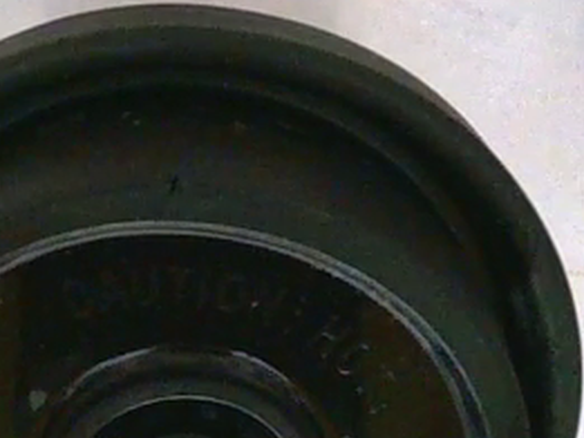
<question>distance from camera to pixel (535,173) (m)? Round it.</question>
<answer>0.20 m</answer>
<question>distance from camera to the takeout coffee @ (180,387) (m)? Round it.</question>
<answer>0.08 m</answer>
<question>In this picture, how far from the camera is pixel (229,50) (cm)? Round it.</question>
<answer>8 cm</answer>
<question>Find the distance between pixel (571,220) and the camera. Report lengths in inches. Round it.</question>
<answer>8 in</answer>
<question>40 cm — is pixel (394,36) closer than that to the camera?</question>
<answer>Yes</answer>
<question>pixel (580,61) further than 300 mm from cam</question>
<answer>No</answer>
